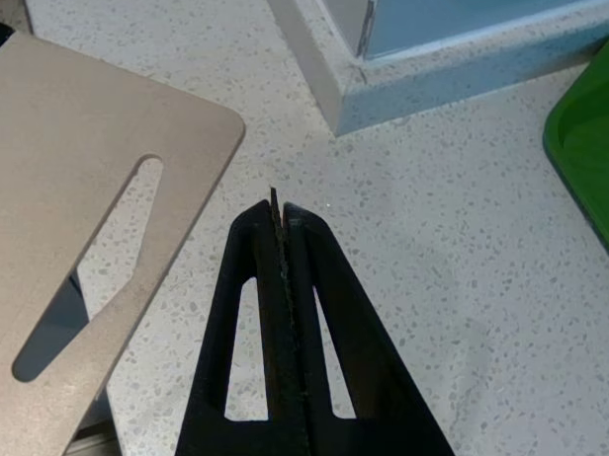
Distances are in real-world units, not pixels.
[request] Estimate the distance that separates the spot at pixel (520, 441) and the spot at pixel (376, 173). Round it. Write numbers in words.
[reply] Sixteen centimetres
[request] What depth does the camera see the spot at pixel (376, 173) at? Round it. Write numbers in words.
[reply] Thirty-eight centimetres
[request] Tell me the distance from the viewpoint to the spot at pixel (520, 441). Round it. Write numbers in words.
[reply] Thirty-one centimetres
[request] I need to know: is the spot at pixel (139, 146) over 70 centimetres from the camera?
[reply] No
